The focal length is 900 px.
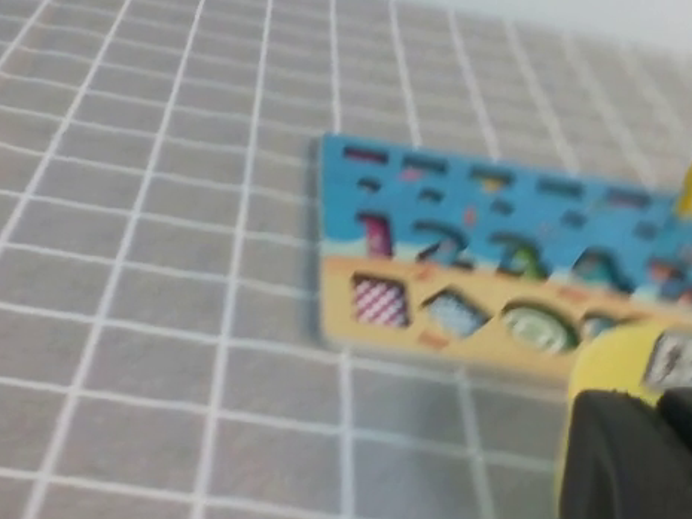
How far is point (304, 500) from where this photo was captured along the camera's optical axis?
0.282m

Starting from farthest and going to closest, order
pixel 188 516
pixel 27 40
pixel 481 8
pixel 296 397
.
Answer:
1. pixel 481 8
2. pixel 27 40
3. pixel 296 397
4. pixel 188 516

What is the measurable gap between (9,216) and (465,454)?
0.670 feet

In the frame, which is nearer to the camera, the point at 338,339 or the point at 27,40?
the point at 338,339

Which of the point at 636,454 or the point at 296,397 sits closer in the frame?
the point at 636,454

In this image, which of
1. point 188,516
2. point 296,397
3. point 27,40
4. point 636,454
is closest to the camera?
point 636,454

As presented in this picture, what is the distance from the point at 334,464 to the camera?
29.7cm

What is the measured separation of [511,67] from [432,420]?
361 mm

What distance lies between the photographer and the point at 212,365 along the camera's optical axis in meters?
0.321

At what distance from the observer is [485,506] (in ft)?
0.977

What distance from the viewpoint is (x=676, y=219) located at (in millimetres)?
477

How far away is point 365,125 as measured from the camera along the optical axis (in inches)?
19.84

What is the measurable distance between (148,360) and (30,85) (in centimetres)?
21.4

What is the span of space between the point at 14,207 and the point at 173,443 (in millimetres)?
143

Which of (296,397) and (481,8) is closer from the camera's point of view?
(296,397)

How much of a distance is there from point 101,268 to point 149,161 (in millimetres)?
89

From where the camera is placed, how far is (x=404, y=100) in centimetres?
54.1

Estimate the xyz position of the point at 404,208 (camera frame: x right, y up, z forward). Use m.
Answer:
(0.027, 0.024, 0.429)

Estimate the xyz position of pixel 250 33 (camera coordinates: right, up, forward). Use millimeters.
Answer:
(-61, 146, 584)

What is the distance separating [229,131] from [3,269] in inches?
6.36

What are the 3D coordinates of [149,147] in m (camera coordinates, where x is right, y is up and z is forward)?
(-0.095, 0.054, 0.435)

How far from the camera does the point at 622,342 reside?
1.044 feet

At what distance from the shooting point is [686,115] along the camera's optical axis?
0.611m
